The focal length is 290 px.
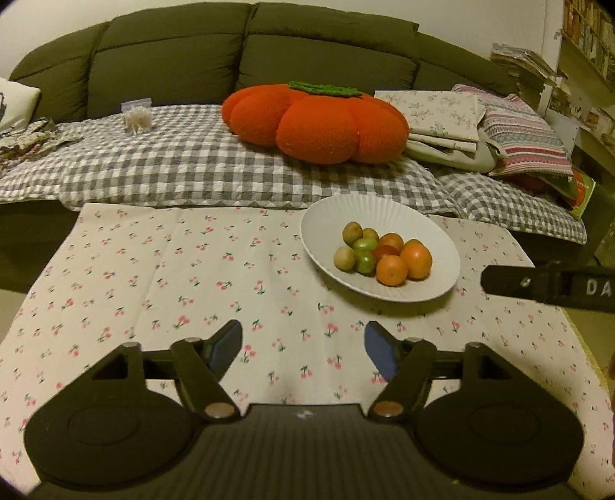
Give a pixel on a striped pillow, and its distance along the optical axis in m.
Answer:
[522, 135], 0.548 m

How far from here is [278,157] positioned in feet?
1.52

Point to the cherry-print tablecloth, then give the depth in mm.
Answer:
[172, 277], 315 mm

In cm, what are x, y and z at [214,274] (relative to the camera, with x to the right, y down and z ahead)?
(-10.6, 1.8, 32.9)

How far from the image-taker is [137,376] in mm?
68

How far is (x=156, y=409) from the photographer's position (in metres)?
0.06

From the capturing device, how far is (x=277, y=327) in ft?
0.92

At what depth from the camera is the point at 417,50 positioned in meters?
0.76

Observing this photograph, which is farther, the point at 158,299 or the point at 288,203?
the point at 288,203

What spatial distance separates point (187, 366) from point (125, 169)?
45.5 cm

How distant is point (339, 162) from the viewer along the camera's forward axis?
44.9 cm

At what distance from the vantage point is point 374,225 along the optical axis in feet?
1.38

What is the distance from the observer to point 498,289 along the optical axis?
14.7 centimetres

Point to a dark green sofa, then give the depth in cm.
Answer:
[172,57], 69.7 cm

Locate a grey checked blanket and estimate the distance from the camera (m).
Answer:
(192, 161), 0.425 m

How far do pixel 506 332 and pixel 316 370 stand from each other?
0.26m

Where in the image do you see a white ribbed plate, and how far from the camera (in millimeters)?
(326, 219), 391 millimeters

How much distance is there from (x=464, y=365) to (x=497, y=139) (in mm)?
763

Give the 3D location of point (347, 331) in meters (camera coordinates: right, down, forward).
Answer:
(0.045, 0.076, 0.289)

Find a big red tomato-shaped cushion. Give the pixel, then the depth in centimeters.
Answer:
(314,119), 40.2 centimeters

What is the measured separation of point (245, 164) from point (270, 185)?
0.06 metres

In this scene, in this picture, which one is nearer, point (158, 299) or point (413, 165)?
point (158, 299)

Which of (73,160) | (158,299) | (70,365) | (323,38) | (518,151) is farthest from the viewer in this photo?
(323,38)
